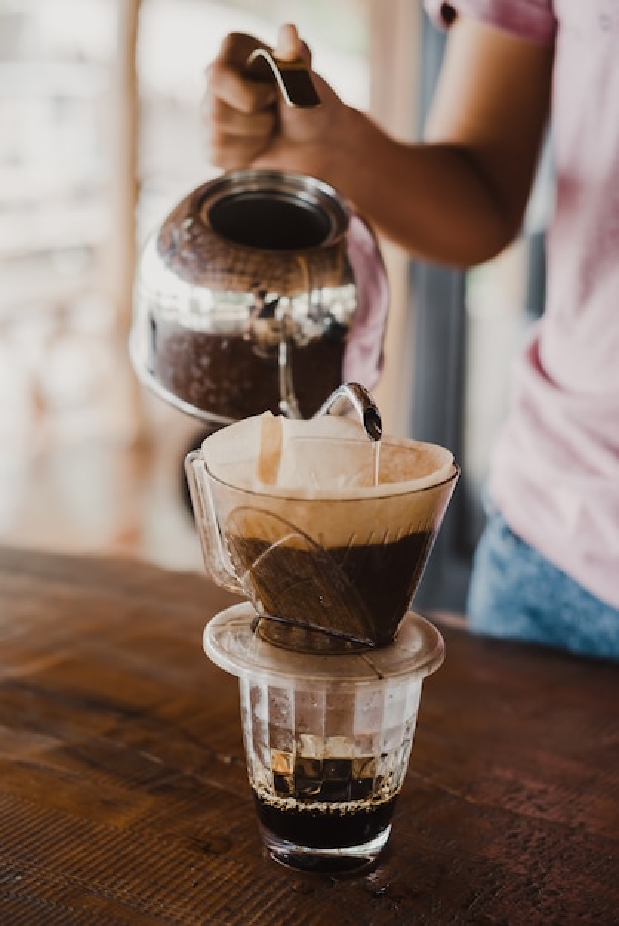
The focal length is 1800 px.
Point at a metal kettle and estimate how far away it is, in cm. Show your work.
Pixel: (258, 296)
Opposite edges: (154, 391), (353, 210)
Size in the image = √((353 − 154)² + (391 − 210)²) = 269 px
True size ≈ 14.1 cm
Distance from the camera = focal length × true size ÷ size in the image = 1800 × 14.1 ÷ 269 = 94.3 cm
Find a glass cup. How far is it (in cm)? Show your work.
Pixel: (326, 735)
Opposite edges: (314, 656), (341, 869)
Size in the image = √((341 − 314)² + (869 − 656)²) = 215 px
True size ≈ 9.6 cm
Distance from the camera = focal length × true size ÷ size in the image = 1800 × 9.6 ÷ 215 = 80.4 cm
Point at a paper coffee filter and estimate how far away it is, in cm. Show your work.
Pixel: (320, 459)
Opposite edges: (202, 450), (450, 468)
Size in the image = √((450 − 202)² + (468 − 450)²) = 249 px
True size ≈ 11.1 cm
Distance from the camera = focal length × true size ÷ size in the image = 1800 × 11.1 ÷ 249 = 80.2 cm
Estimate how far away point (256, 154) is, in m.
1.015
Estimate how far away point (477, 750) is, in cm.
94.5
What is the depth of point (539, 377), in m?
1.143
